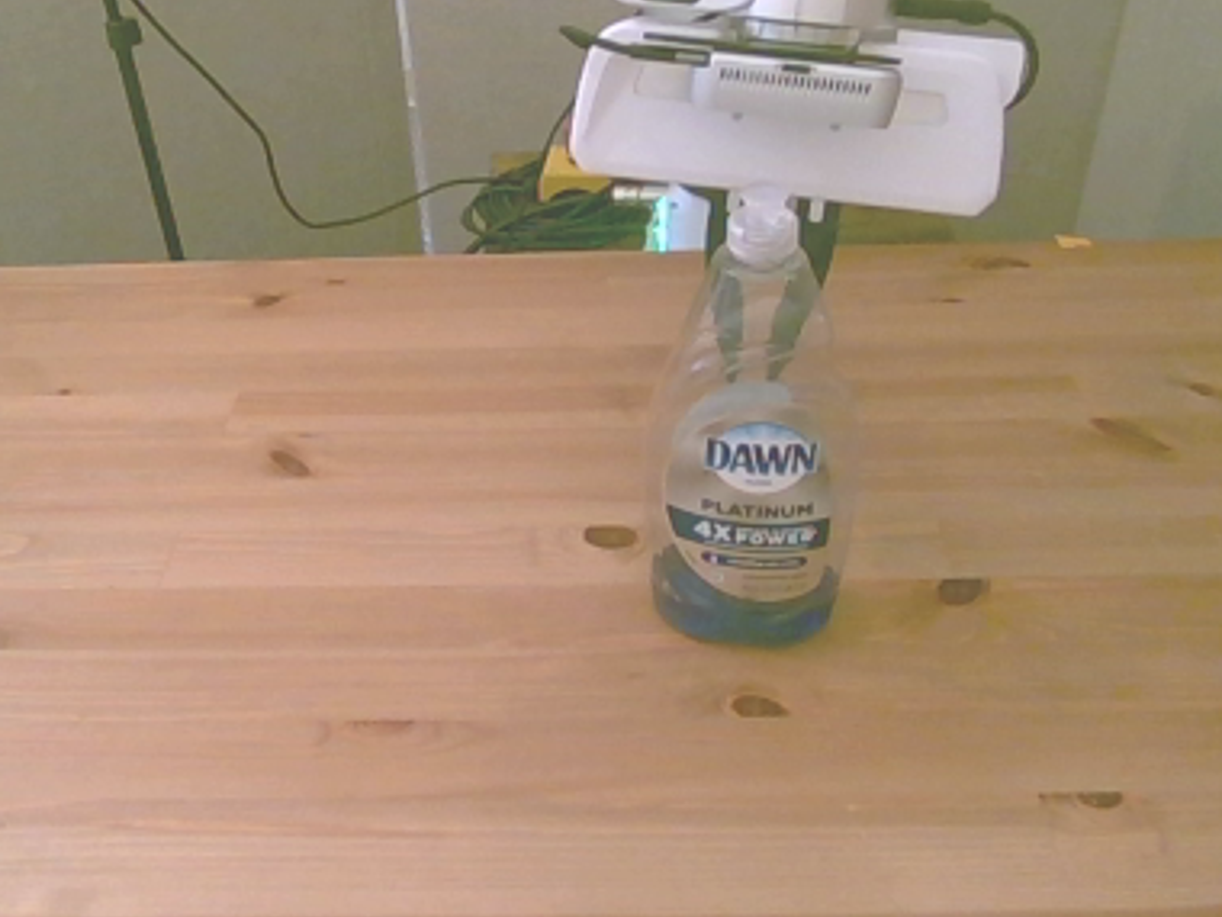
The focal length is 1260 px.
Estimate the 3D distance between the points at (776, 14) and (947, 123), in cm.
9.5
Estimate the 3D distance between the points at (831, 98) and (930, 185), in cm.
6.0
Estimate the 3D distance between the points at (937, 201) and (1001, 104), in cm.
5.0
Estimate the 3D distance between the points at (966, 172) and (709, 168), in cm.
11.6
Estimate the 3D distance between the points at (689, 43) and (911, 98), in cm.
10.3
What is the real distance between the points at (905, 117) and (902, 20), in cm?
4.4
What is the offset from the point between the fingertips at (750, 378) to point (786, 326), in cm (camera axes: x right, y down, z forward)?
1.4, -2.6, -2.2
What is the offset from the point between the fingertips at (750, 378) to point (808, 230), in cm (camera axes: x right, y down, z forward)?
2.2, -7.1, -3.7
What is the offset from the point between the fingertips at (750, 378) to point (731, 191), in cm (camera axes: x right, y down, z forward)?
-1.5, -9.0, -3.6
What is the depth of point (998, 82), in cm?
56.0
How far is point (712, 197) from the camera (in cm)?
60.3
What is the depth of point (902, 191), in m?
0.580
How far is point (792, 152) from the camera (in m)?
0.583
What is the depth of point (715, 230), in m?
0.607
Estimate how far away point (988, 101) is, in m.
0.562
